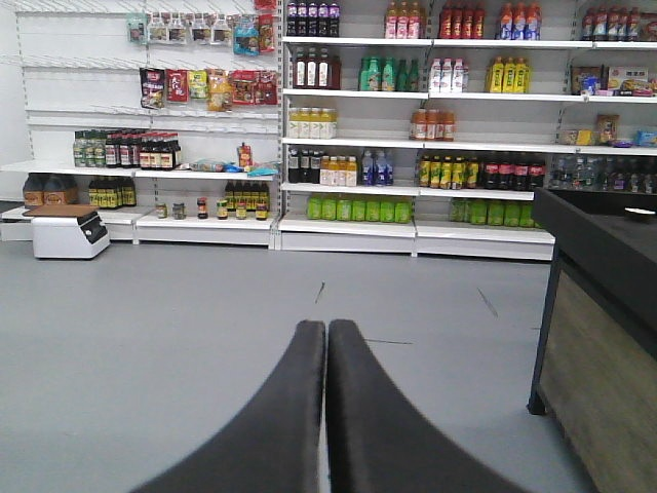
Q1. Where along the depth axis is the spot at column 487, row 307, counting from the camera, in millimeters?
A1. I'd say 2485 mm.

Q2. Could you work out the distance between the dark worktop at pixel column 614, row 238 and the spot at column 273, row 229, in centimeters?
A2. About 232.4 cm apart.

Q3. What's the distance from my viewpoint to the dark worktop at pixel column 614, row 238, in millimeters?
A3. I'd estimate 1073 mm.

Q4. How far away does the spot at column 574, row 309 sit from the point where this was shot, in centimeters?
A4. The spot at column 574, row 309 sits about 140.1 cm away.

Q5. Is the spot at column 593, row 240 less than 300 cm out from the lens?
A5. Yep

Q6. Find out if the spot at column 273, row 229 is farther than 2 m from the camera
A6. Yep

